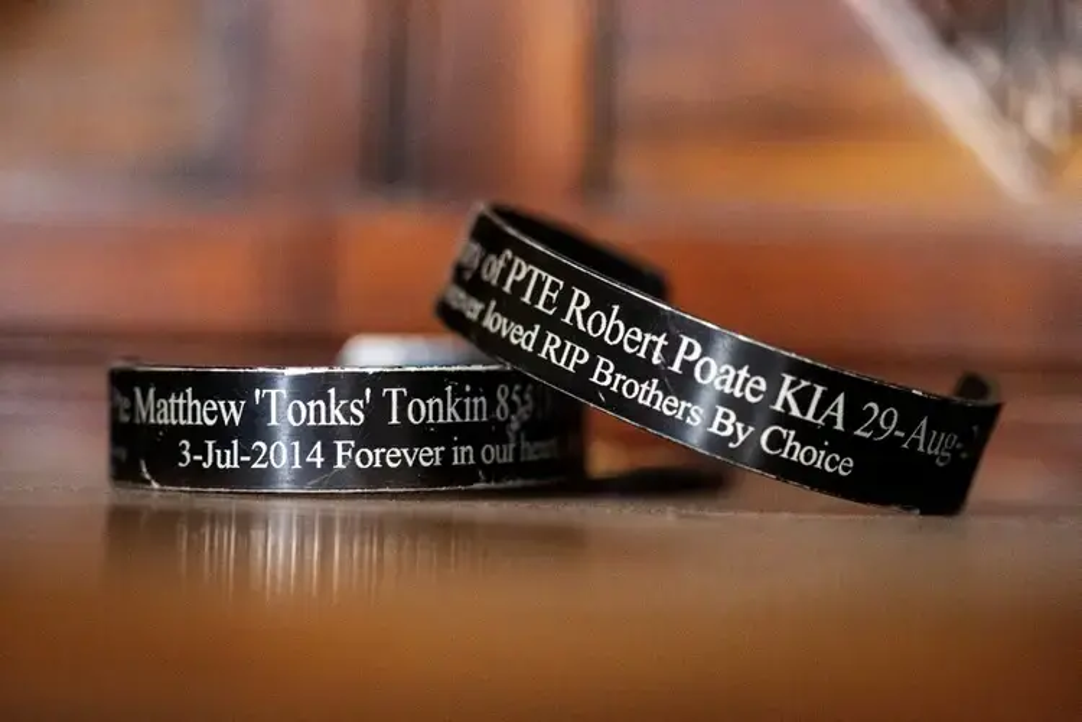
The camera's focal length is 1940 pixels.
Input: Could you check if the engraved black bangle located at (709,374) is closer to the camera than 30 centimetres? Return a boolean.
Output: true
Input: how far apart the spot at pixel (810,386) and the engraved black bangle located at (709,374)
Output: That's roughly 11 millimetres.
